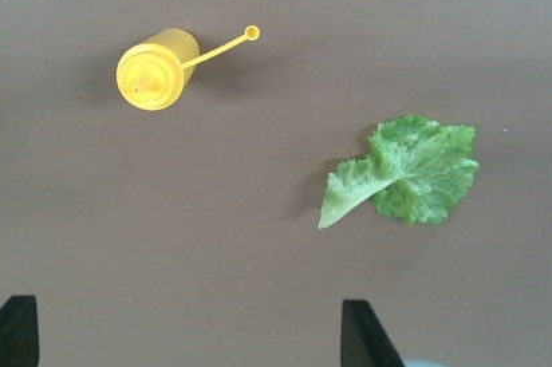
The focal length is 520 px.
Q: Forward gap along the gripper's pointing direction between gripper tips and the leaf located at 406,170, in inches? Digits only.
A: 13
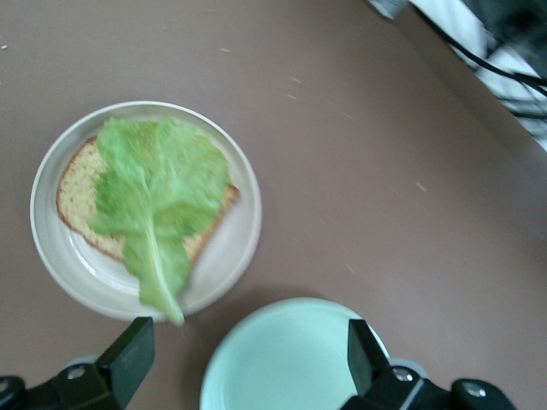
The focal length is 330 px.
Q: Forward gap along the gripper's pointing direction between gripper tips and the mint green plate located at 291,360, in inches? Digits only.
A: 6
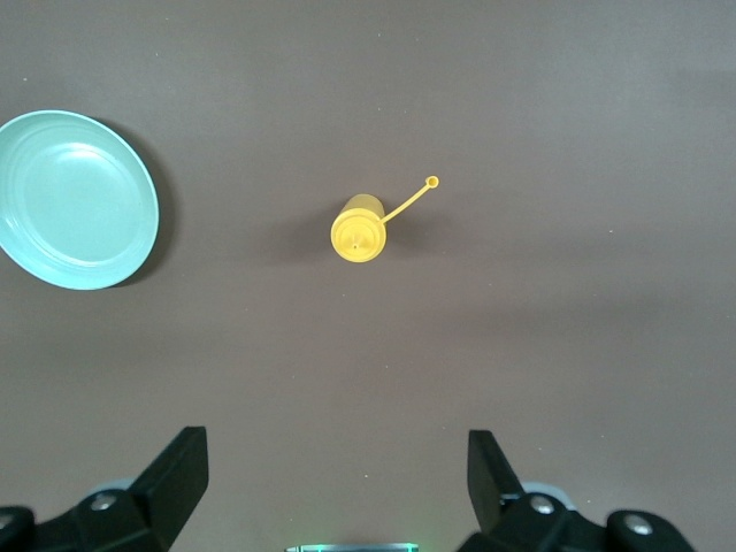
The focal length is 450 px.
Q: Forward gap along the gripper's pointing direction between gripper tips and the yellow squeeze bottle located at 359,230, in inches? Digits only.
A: 9
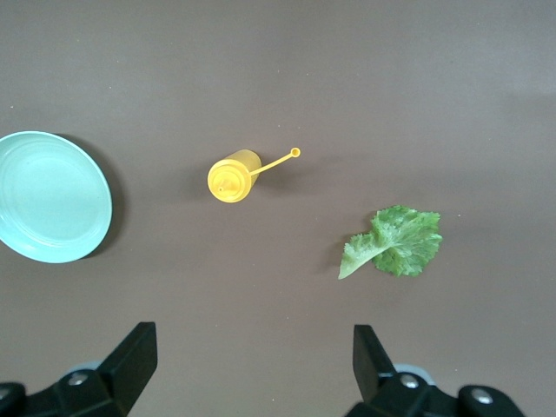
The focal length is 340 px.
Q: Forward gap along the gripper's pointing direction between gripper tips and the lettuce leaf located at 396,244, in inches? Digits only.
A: 13
